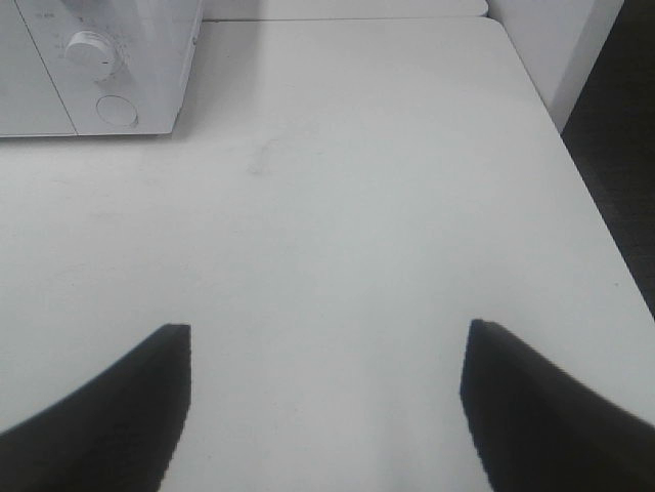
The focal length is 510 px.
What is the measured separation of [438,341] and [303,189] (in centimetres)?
19.1

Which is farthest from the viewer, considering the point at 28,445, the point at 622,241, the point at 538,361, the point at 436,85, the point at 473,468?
the point at 622,241

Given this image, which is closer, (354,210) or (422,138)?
(354,210)

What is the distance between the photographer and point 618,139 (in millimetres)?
1667

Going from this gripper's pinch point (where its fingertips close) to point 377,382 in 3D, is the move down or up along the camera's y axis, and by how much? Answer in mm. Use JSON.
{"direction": "down", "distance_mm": 79}

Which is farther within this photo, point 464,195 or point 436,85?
point 436,85

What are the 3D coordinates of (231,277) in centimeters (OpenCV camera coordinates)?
(-7.9, 4.2, 42.0)

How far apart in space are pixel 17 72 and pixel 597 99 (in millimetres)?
1842

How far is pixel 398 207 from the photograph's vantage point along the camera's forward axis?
1.545 ft

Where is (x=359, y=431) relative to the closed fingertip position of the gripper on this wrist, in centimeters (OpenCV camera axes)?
(2.1, 10.4, 22.0)

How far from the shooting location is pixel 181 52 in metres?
0.546

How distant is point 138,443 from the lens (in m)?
0.089

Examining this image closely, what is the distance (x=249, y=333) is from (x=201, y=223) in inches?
4.75

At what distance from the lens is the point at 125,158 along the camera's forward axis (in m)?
0.512

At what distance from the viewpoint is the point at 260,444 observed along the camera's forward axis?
0.336m

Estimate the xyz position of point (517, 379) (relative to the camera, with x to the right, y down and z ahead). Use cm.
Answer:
(3.4, 2.8, 9.3)

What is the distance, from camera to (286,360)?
1.225ft

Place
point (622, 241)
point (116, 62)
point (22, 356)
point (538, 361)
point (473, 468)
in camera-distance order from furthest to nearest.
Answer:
point (622, 241)
point (116, 62)
point (22, 356)
point (473, 468)
point (538, 361)

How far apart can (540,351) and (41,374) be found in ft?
1.185

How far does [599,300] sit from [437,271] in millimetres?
126

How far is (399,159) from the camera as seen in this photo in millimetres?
513

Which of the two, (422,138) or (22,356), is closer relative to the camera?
(22,356)

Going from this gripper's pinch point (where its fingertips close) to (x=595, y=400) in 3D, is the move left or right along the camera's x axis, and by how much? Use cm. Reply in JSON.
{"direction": "right", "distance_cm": 4.3}

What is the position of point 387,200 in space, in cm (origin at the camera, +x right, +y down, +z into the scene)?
(5.6, -2.4, 47.6)

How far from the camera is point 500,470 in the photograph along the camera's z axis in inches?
3.99

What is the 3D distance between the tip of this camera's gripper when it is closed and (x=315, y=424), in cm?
24.5

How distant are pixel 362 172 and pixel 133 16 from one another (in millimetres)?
239
